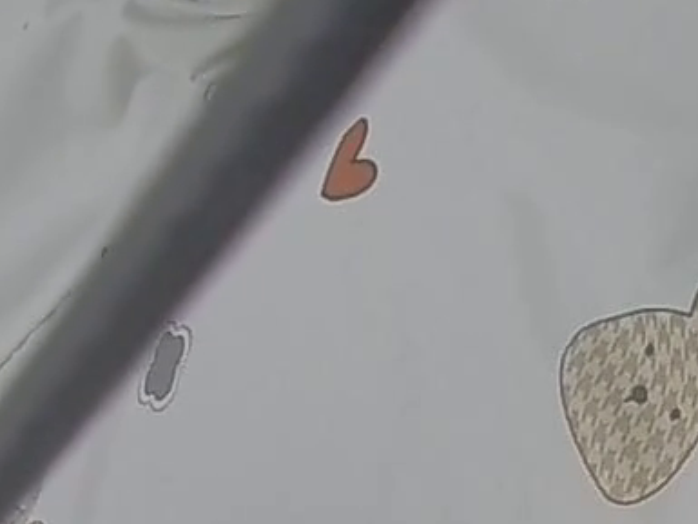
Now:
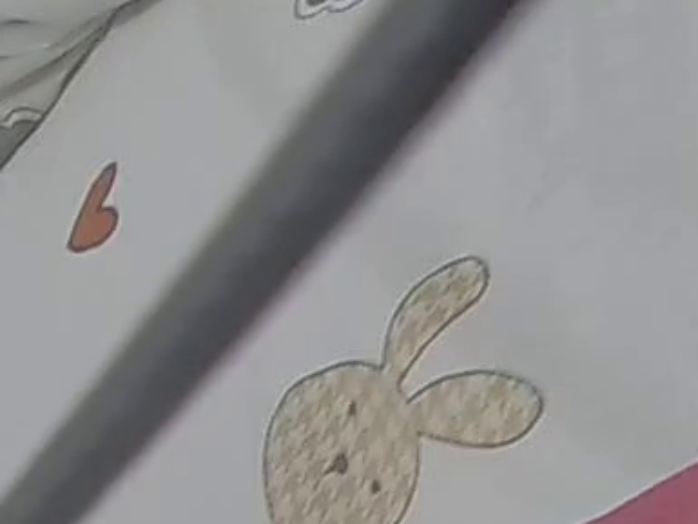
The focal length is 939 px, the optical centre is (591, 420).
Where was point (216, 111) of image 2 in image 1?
[471, 75]
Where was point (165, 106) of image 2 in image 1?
[412, 68]
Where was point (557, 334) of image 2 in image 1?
out of view
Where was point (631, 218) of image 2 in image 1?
out of view
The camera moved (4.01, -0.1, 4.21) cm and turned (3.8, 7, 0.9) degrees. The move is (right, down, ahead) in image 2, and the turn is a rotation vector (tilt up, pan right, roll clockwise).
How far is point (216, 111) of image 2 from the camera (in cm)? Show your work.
Match in image 1: (471, 75)
Lens distortion: too large to triangulate
Depth ≈ 30.6 cm
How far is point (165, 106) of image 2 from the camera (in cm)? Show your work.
Match in image 1: (412, 68)
Lens distortion: too large to triangulate
Depth ≈ 33.1 cm
